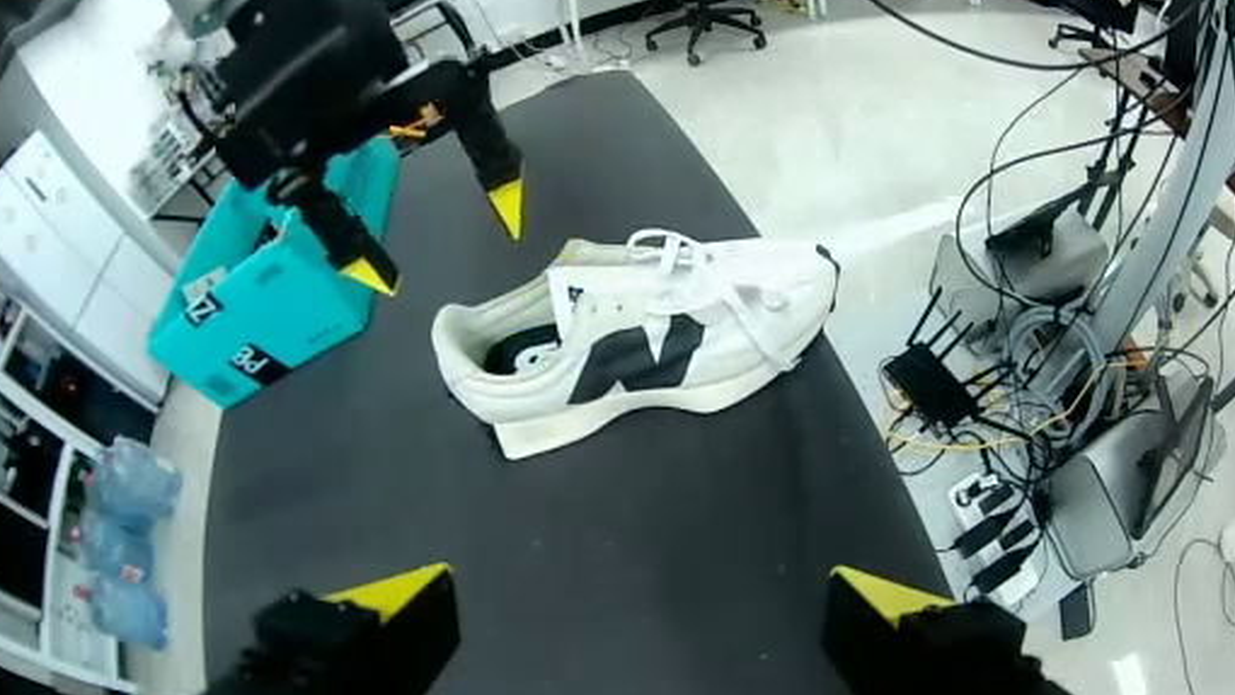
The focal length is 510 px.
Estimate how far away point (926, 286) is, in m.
1.208
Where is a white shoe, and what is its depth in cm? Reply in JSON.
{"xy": [647, 325], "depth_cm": 32.0}
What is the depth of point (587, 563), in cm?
33.3
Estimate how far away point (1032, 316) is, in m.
0.776
